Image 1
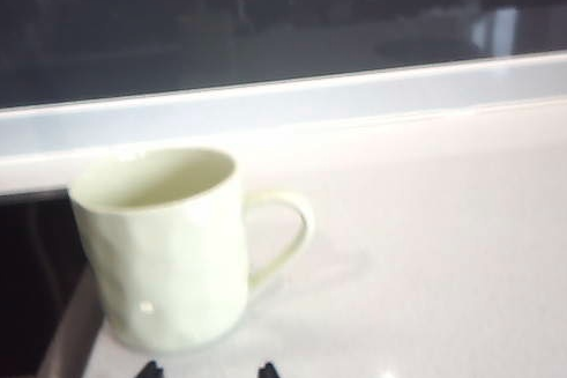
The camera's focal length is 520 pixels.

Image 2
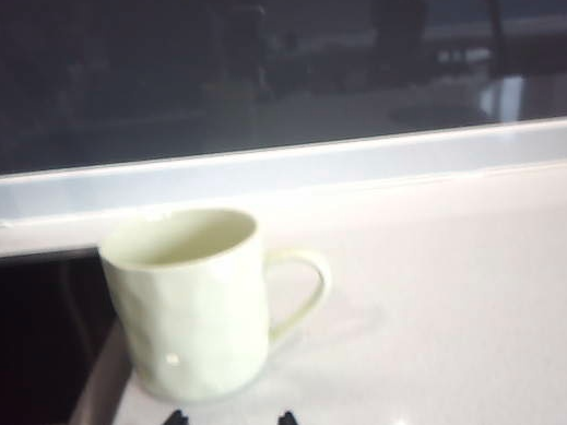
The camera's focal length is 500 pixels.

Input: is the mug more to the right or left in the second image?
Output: left
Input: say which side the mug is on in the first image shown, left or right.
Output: left
